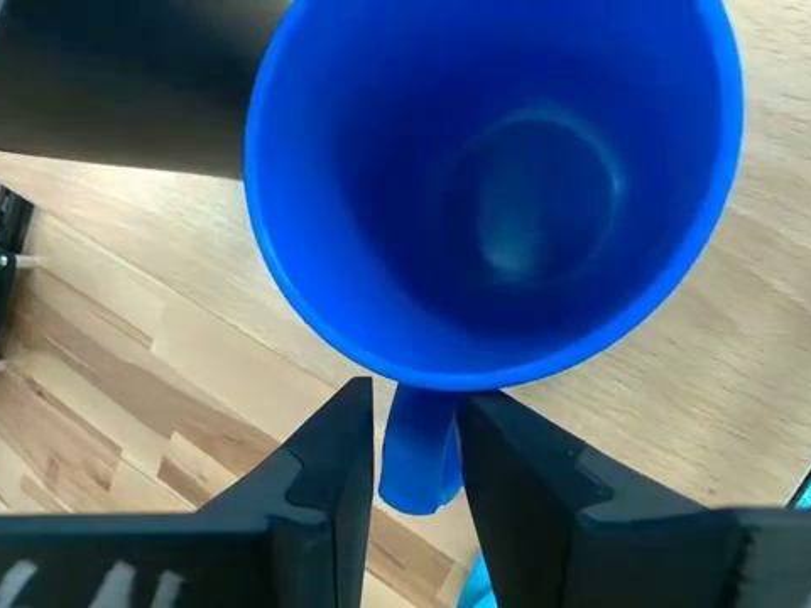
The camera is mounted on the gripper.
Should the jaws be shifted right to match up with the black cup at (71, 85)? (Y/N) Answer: N
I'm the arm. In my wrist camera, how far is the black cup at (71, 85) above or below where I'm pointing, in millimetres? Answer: You need 59 mm up.
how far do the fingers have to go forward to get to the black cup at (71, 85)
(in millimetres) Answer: Roughly 14 mm ahead of the tips.
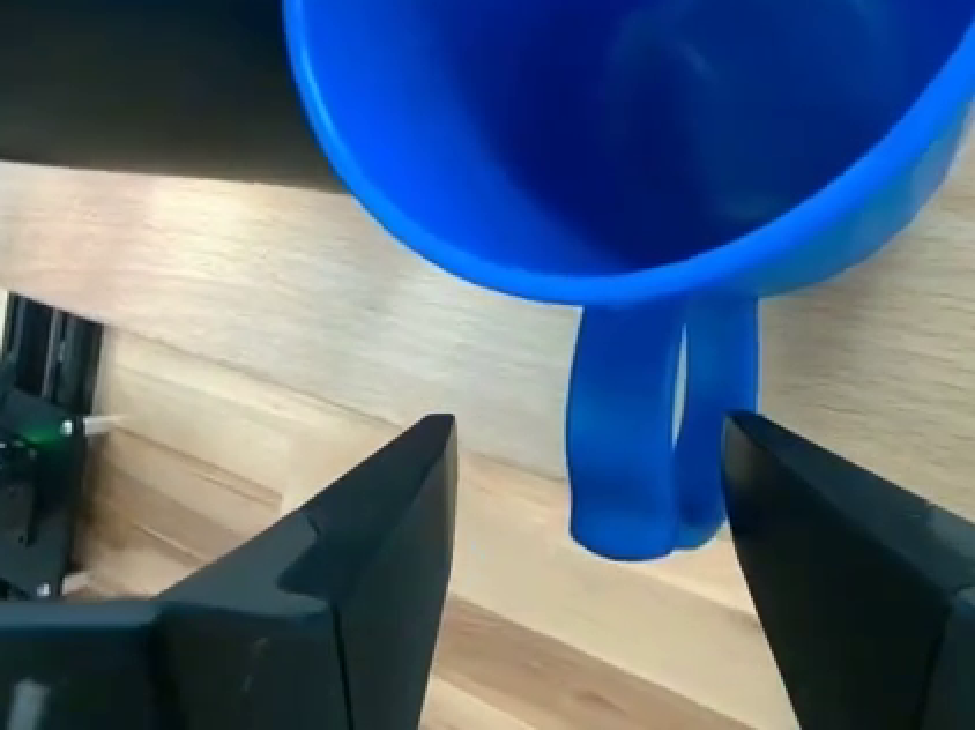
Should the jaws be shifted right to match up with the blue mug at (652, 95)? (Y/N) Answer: Y
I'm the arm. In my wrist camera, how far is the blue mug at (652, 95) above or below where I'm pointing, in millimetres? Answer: You need 44 mm up.
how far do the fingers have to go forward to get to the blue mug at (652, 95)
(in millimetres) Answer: Roughly 61 mm ahead of the tips.
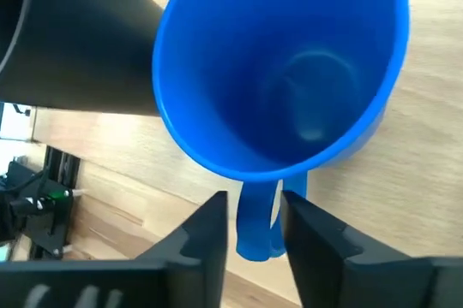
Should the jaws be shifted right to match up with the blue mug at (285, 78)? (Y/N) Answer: Y
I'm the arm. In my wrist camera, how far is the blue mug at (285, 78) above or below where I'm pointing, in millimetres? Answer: You need 41 mm up.
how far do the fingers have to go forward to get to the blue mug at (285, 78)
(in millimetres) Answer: Roughly 64 mm ahead of the tips.
